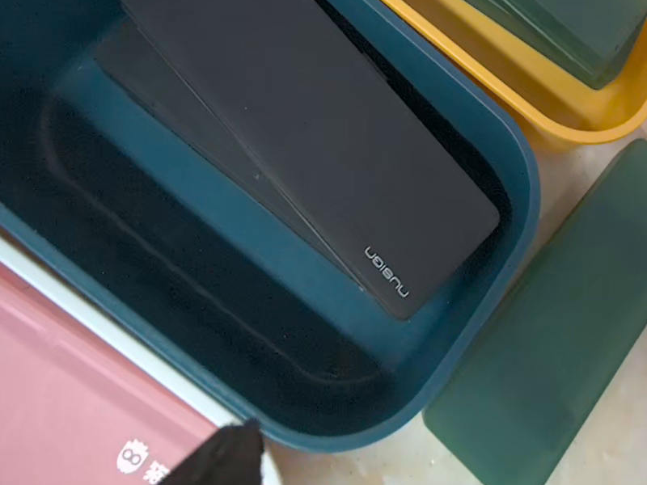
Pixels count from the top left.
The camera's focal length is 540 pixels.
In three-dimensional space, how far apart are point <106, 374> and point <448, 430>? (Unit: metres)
0.147 metres.
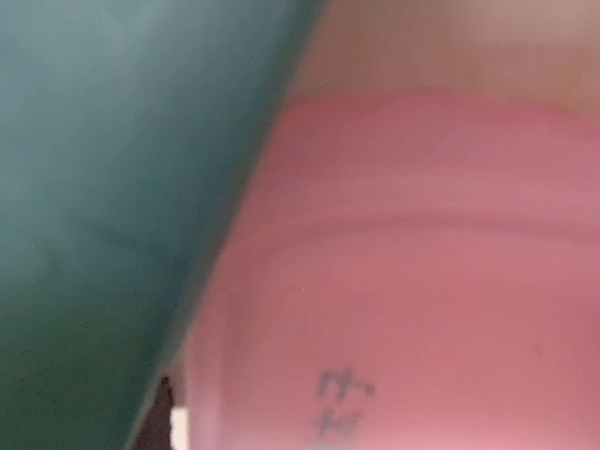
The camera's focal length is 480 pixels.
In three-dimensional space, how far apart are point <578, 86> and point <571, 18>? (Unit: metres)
0.009 metres.
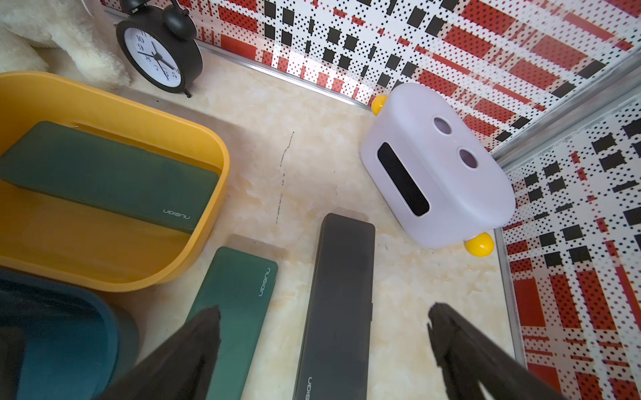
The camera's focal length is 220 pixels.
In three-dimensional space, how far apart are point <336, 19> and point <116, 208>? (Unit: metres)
0.386 metres.
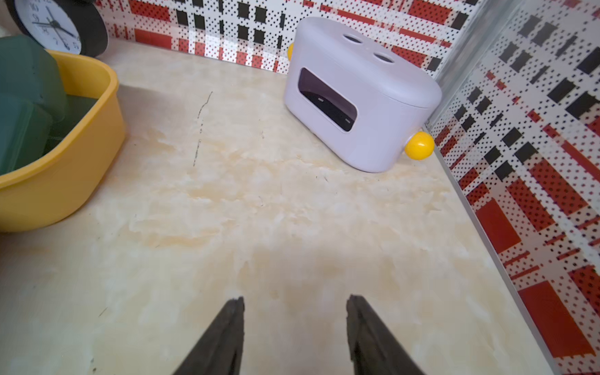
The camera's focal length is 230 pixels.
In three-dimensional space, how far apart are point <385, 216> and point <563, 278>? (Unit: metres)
0.207 metres.
